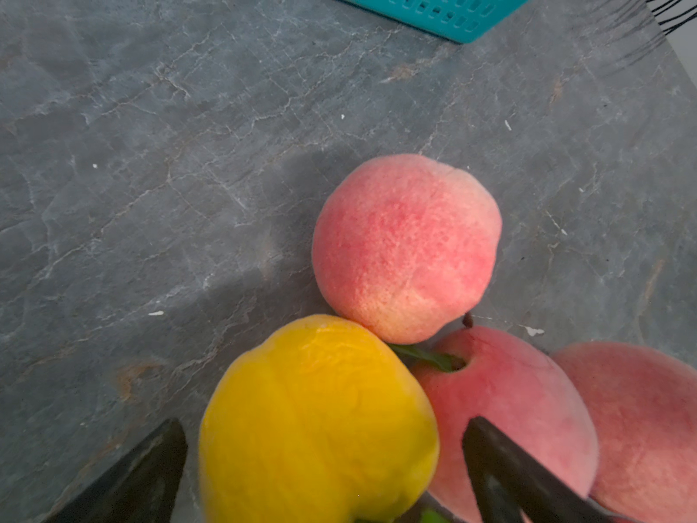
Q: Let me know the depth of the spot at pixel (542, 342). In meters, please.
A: It's about 0.210 m away.
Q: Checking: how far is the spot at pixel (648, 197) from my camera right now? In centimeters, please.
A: Looks like 30.1 cm.
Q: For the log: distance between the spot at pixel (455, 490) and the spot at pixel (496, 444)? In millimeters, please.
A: Approximately 43 mm.
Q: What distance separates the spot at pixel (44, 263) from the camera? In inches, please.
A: It's roughly 4.5 in from the lens.
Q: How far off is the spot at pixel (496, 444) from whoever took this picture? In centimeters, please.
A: It's roughly 8.2 cm from the lens.
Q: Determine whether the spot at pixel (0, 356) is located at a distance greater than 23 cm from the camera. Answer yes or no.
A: no
